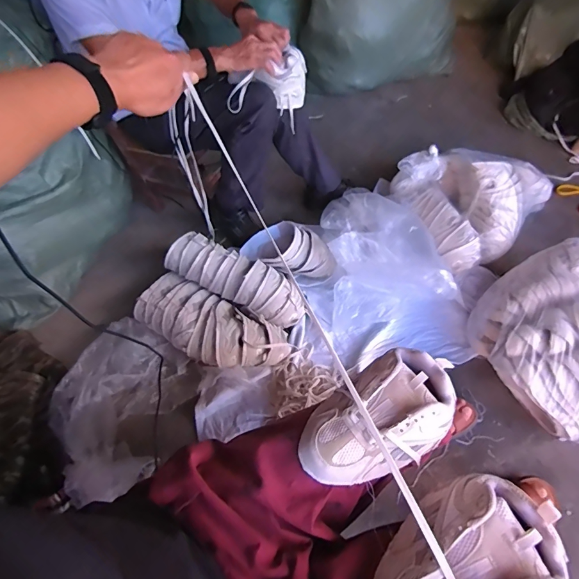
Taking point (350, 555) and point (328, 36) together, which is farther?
point (328, 36)

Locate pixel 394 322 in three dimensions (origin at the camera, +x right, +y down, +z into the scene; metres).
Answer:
(0.308, 0.096, 1.082)

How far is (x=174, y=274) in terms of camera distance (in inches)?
44.76

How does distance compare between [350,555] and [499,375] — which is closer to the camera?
[350,555]

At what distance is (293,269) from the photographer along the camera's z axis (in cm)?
111.8

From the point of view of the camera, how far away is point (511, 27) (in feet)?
5.348

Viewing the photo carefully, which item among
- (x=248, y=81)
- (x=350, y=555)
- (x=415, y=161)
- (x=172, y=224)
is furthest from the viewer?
(x=172, y=224)

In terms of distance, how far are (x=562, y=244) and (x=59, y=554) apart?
4.013 ft

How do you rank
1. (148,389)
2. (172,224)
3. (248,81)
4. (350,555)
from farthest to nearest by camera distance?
(172,224), (148,389), (248,81), (350,555)

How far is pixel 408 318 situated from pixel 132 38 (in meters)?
0.929

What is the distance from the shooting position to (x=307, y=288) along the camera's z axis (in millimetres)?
1153

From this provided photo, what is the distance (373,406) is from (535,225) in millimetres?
1127

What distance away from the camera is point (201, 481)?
46.3cm

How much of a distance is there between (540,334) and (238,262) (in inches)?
30.53

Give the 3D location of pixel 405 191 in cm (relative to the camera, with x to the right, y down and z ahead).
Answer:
(38.3, -32.4, 122.1)

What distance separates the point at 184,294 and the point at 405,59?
140.1 centimetres

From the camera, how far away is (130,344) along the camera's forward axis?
40.63 inches

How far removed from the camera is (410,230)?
101.5 cm

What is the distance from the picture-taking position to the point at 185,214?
1.398 meters

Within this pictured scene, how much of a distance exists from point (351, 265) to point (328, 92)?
39.88 inches

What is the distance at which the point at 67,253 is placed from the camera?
1.127 m

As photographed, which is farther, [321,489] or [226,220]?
[226,220]

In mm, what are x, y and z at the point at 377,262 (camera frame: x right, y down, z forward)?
(246, -74, 1034)
